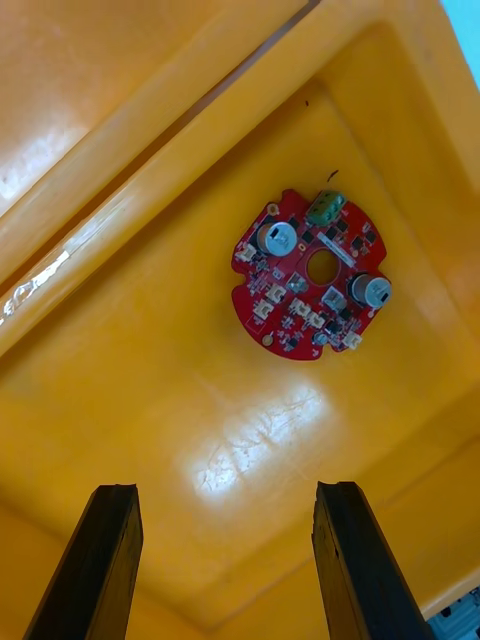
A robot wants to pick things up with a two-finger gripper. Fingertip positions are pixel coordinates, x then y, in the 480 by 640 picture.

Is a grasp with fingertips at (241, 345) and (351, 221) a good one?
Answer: Yes

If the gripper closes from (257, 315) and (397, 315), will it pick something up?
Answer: No

